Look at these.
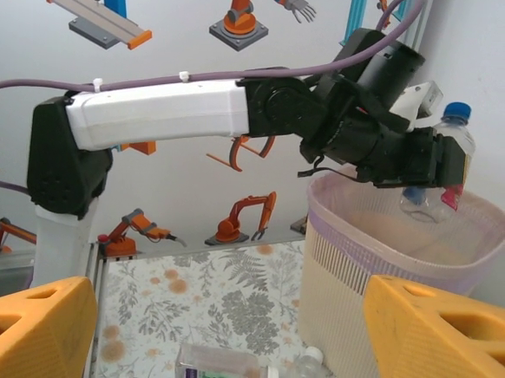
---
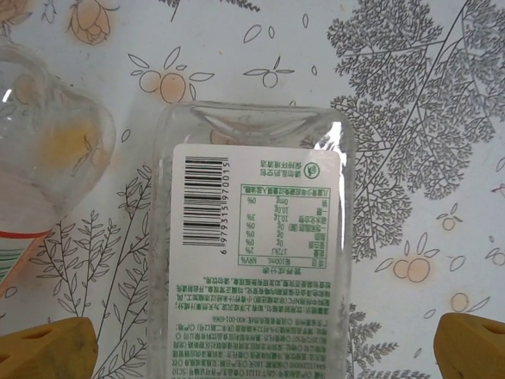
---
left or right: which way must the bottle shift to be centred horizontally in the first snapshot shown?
left
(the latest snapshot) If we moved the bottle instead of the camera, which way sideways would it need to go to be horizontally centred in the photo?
right
